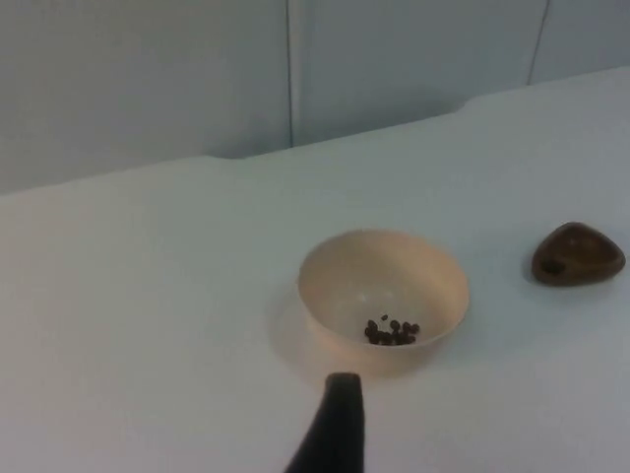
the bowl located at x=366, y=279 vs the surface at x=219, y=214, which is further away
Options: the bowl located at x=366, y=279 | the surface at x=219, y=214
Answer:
the surface at x=219, y=214
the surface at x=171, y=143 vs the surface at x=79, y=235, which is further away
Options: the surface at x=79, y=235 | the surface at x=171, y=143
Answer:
the surface at x=171, y=143
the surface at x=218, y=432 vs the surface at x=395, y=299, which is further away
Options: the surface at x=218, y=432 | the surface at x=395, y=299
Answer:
the surface at x=395, y=299
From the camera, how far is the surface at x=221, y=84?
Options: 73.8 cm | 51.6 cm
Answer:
73.8 cm
